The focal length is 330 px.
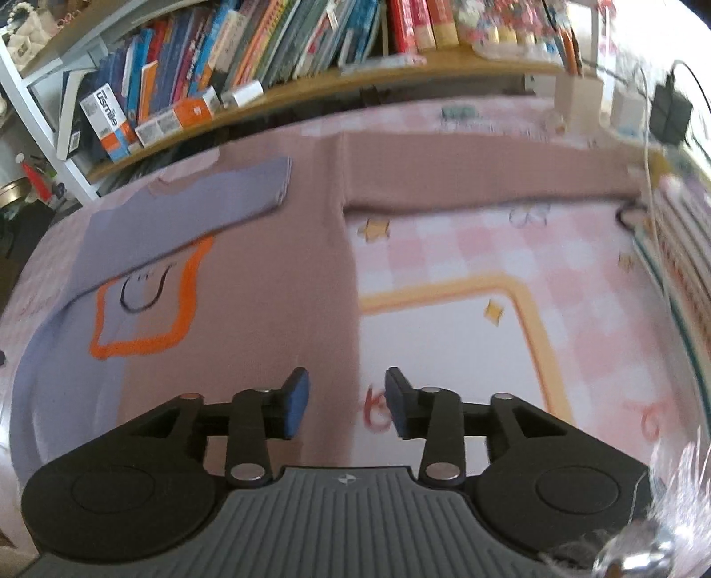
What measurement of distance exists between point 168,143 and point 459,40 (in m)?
0.51

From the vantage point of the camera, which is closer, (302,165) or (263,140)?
(302,165)

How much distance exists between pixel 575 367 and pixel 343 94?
65.3 cm

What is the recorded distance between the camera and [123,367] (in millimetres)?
222

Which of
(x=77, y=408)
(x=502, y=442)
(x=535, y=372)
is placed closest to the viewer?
(x=502, y=442)

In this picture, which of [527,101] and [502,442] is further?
[527,101]

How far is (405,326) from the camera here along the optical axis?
20.0 cm

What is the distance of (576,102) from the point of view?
25.7cm

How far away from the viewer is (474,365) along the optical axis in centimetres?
17.5

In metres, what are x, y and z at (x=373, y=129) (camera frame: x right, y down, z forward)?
(0.032, -0.198, 0.354)

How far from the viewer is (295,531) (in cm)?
4.2

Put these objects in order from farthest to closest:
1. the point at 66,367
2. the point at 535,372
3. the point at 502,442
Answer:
the point at 66,367
the point at 535,372
the point at 502,442

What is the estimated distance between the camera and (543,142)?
0.889 feet

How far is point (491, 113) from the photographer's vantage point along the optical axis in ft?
1.08

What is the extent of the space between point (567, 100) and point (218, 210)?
0.40 meters

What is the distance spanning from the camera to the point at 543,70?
0.33 meters

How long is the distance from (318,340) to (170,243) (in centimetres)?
20.2

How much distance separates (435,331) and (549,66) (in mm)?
453

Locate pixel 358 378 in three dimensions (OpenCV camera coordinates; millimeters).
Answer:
(7, 45, 184)

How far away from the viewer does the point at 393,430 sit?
16.5cm

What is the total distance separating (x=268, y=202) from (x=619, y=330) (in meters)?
0.30

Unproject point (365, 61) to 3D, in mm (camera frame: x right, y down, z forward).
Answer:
(30, -350, 403)

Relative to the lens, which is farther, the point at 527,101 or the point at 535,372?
the point at 527,101
